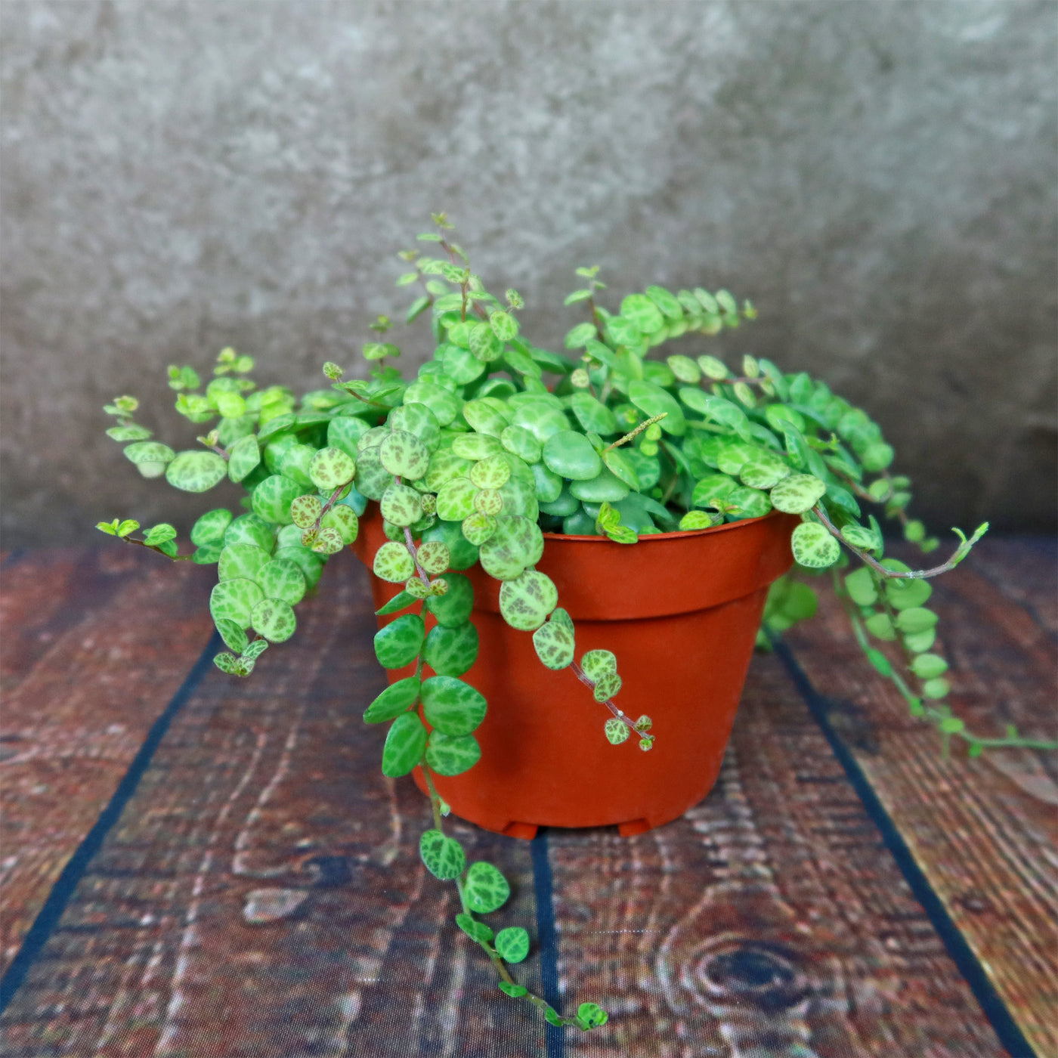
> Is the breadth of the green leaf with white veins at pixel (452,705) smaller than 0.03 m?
yes
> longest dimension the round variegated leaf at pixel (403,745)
roughly 0.017 m
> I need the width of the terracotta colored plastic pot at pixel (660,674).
roughly 0.127 m
